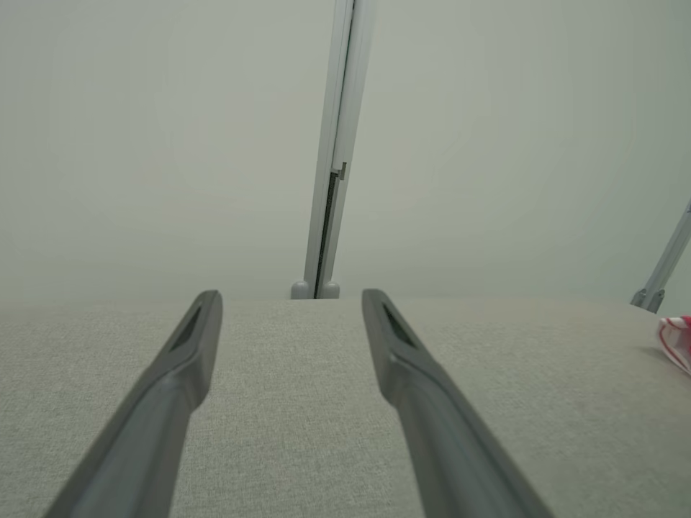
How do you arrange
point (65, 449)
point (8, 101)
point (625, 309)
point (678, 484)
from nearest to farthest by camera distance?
point (65, 449) < point (678, 484) < point (8, 101) < point (625, 309)

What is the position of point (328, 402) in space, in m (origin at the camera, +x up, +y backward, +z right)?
(-0.113, -0.272, -0.013)

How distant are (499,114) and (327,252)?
1.459 ft

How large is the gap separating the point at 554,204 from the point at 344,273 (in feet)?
1.715

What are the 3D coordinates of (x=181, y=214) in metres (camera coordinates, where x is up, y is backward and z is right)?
(0.085, -0.637, -0.309)

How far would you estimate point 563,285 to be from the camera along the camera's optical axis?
3.277 ft

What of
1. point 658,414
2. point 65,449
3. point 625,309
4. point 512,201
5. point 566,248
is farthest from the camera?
point 566,248

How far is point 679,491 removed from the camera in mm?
258

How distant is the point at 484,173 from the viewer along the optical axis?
79.9 cm

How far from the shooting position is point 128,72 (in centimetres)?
53.0

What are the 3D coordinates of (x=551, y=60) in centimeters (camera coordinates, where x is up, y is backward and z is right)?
(39.2, -74.5, 40.4)

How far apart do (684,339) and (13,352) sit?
69.3cm

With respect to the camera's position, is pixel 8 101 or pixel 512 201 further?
pixel 512 201

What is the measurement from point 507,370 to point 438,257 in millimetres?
506

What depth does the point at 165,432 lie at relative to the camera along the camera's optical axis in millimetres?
62

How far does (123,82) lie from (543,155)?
83.9 centimetres

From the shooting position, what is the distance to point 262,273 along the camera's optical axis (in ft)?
2.403

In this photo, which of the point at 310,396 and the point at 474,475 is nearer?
the point at 474,475

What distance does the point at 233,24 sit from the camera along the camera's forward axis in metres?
0.555

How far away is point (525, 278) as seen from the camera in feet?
3.118

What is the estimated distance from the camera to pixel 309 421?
0.251m

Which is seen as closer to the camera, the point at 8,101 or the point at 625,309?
the point at 8,101

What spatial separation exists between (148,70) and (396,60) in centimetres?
42.7
